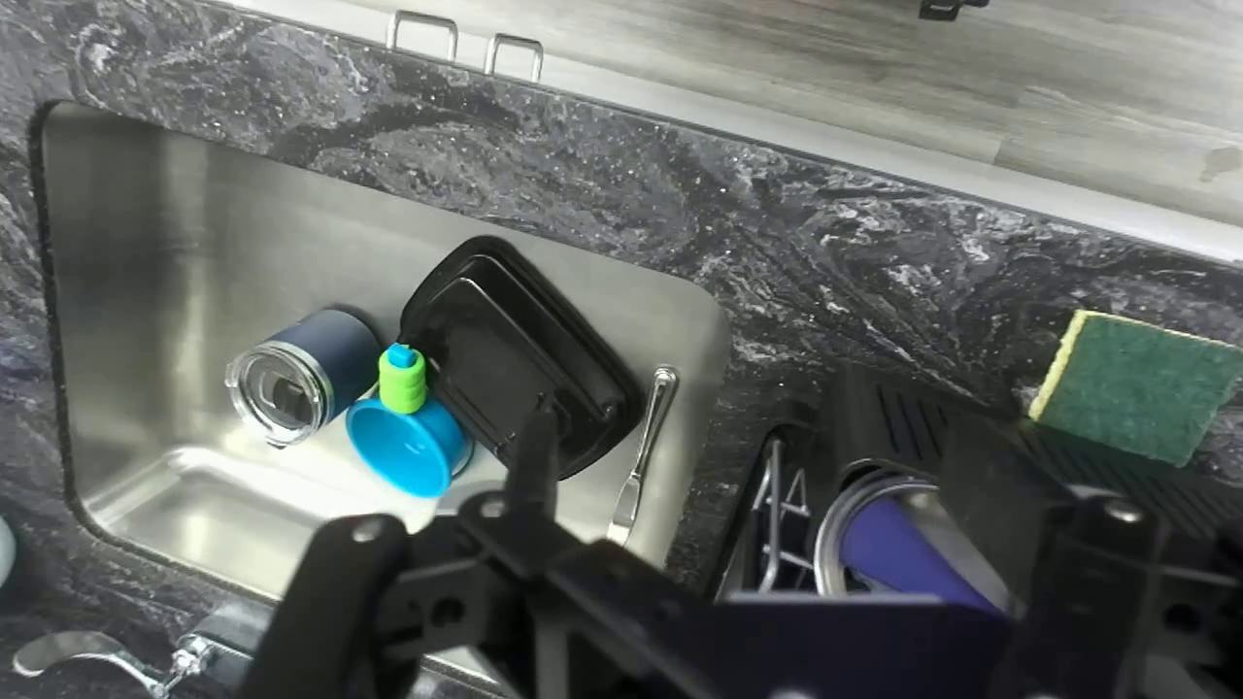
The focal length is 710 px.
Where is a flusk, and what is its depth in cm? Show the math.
Pixel: (342, 351)
Edges: (279, 332), (336, 417)
Span in the image = √((336 - 279)² + (417 - 332)²) = 102 px
Actual span ≈ 8.3 cm
Depth = focal length × actual span / span in the image = 710 × 8.3 / 102 = 57.8 cm
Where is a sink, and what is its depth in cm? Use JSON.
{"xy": [117, 292], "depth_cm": 64.0}
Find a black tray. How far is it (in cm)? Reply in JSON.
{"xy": [490, 334], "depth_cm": 57.1}
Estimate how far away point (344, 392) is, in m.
0.61
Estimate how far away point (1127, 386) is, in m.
0.39
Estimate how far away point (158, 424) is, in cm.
73.3
